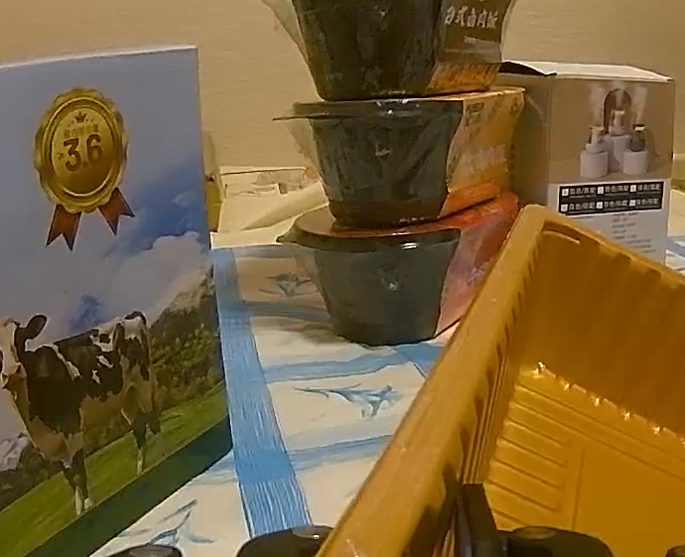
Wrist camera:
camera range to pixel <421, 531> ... 4.9 in
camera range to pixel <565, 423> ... 11.5 in
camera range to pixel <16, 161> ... 9.3 in
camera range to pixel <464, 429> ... 6.3 in
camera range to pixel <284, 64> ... 42.7 in
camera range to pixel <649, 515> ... 9.8 in
